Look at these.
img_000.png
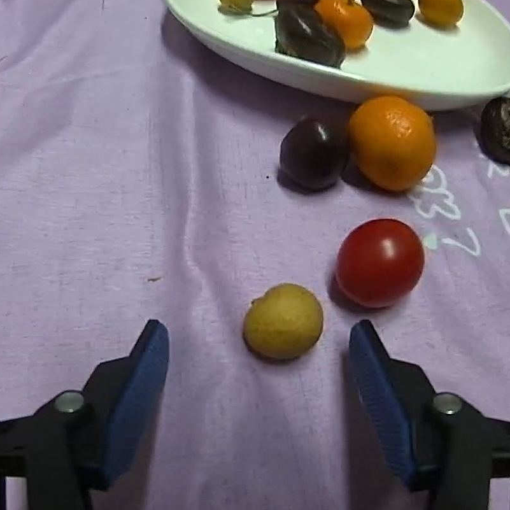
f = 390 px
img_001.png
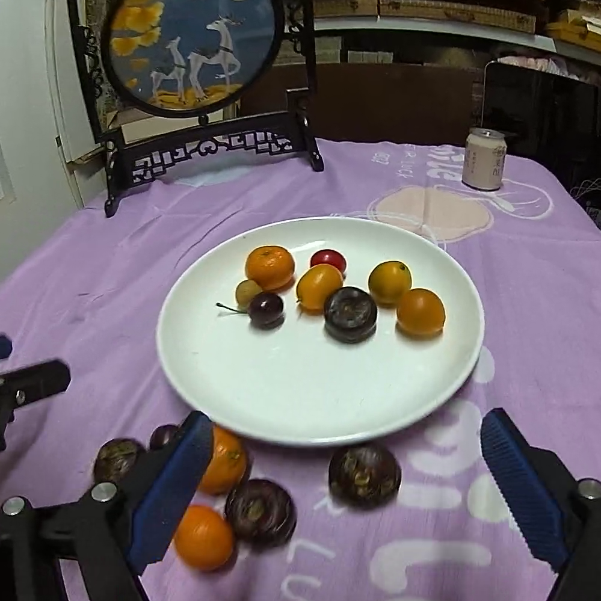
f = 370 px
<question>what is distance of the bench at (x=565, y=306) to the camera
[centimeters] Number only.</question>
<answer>31.4</answer>
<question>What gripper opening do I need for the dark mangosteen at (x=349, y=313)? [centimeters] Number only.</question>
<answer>4.1</answer>
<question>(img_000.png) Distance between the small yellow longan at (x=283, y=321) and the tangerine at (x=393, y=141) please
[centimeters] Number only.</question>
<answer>8.3</answer>
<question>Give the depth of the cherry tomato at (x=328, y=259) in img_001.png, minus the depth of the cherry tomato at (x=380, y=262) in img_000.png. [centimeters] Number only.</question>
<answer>20.5</answer>
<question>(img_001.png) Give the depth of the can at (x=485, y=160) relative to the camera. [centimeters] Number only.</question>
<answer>49.7</answer>
